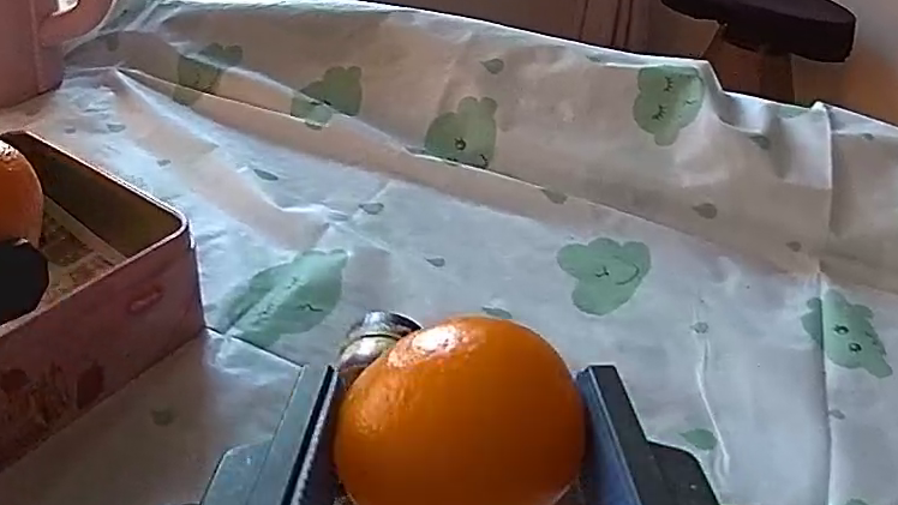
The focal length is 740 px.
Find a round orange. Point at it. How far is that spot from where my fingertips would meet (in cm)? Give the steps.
Where the fingertips would meet: pixel (458, 398), depth ≈ 12.9 cm
Round orange: pixel (460, 432), depth ≈ 9.8 cm
Forward = object depth - fingertip depth = 9.8 - 12.9 = -3.1 cm
Right of the fingertips ≈ 0.0 cm
Down from the fingertips ≈ -0.4 cm
Distance = √(forward² + right² + down²) = √((-3.1)² + 0.0² + (-0.4)²) = 3.1 cm
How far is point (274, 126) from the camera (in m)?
0.439
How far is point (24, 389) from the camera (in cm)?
21.1
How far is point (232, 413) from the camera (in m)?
0.248
